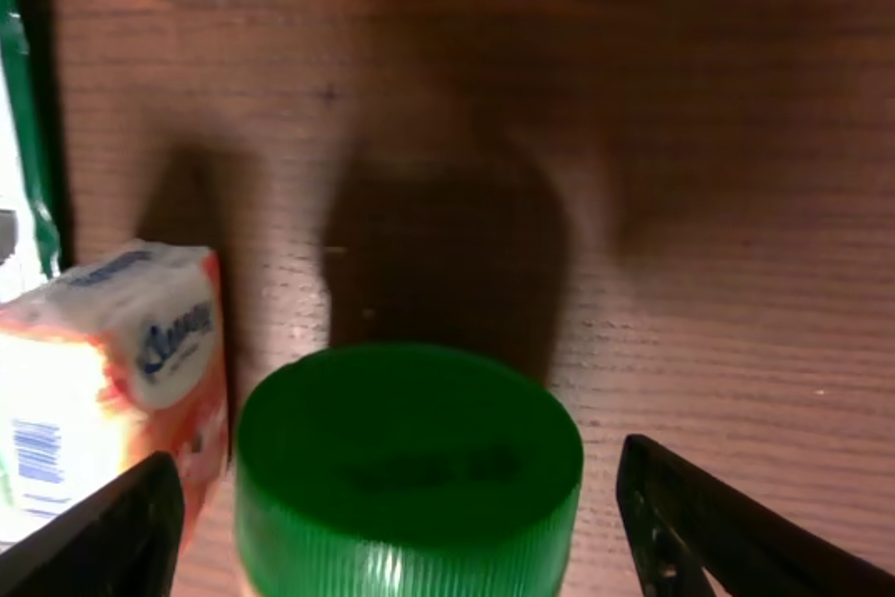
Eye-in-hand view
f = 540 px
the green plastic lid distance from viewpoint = 9 cm
